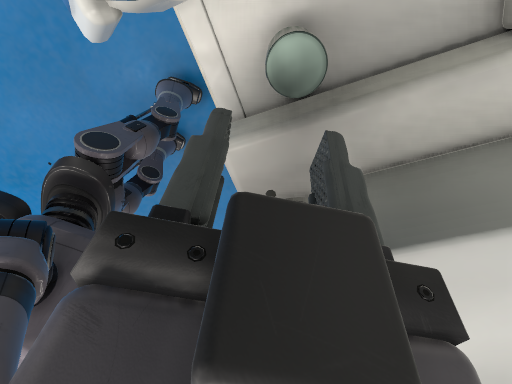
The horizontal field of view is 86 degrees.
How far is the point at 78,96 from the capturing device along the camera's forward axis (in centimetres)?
150.0

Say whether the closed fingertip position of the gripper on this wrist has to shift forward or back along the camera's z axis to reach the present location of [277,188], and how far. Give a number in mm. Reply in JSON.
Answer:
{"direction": "forward", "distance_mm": 88}

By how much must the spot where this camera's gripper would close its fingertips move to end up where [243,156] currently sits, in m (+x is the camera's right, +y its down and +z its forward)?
(-0.020, -0.001, 0.072)

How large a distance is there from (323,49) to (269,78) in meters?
0.033

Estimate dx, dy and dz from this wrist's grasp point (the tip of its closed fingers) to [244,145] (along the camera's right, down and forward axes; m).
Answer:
(-0.019, -0.009, 0.067)

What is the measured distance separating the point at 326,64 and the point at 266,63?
0.110 feet

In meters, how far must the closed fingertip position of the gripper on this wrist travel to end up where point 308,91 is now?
0.038

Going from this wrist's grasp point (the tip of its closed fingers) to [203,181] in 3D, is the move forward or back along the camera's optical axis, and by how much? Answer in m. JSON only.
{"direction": "back", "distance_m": 0.053}

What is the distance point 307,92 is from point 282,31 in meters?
0.042

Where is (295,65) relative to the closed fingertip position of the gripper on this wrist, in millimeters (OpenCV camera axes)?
(12, -42, -1)

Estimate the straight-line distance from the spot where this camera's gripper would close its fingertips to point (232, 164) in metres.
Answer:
0.082

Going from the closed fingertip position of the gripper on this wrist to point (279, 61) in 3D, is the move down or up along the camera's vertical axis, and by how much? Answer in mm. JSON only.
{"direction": "up", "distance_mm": 44}

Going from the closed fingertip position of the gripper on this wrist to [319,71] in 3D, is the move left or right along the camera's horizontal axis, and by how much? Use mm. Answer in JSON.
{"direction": "right", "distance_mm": 26}

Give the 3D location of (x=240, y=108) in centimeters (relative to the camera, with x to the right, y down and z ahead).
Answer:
(-1.5, -7.9, 26.0)

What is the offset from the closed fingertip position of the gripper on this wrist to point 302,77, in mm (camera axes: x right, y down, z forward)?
(17, -37, 3)

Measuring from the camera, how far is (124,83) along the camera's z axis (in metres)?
1.448

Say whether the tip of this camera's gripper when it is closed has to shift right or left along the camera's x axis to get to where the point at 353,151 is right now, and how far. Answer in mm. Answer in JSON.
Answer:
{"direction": "right", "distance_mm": 68}

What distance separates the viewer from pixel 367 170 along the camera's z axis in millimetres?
228

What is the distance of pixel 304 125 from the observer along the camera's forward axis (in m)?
0.211

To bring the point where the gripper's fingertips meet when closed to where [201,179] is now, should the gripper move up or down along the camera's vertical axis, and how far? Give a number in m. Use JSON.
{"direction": "down", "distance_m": 0.024}
